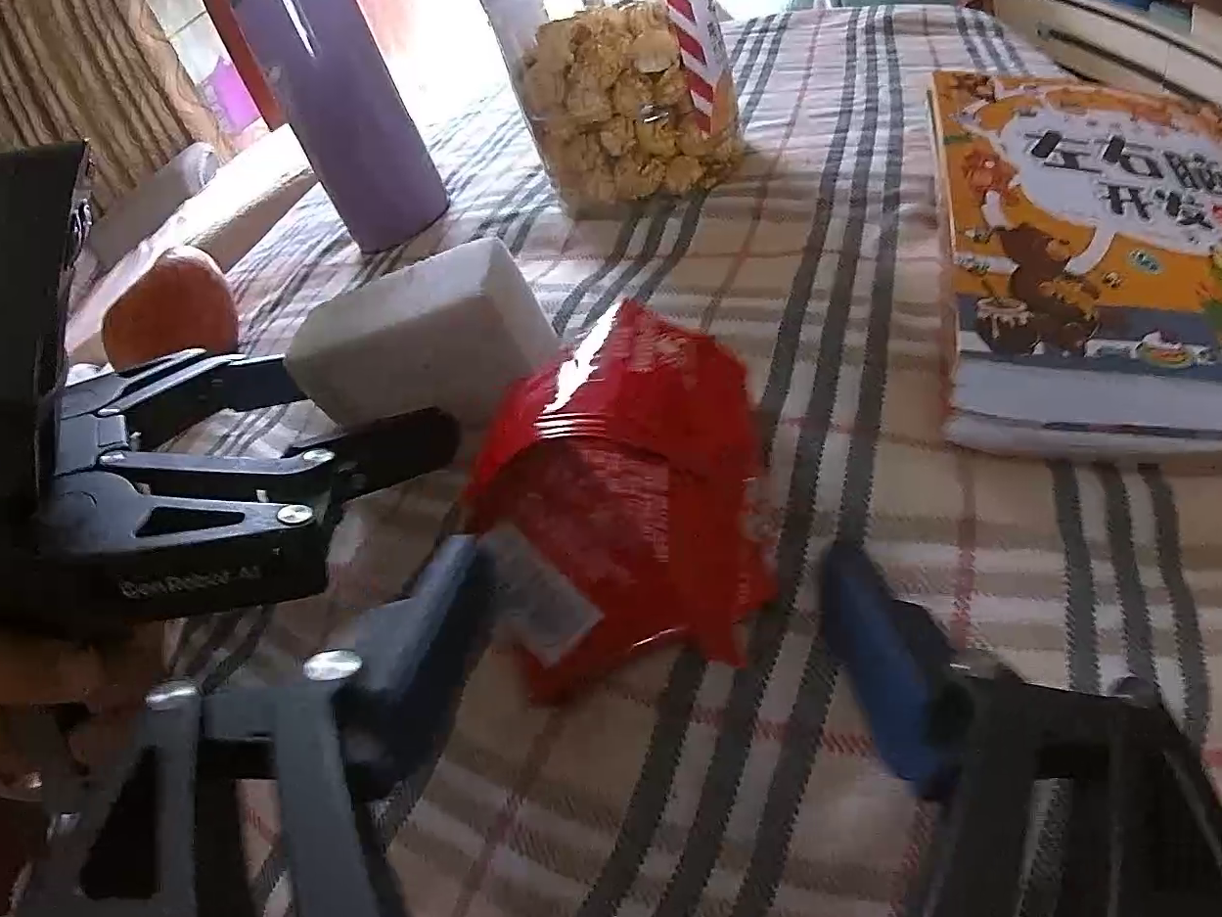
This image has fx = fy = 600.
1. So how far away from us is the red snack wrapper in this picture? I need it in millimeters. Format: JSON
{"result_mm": 105}
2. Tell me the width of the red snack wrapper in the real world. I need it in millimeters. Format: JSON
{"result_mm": 59}
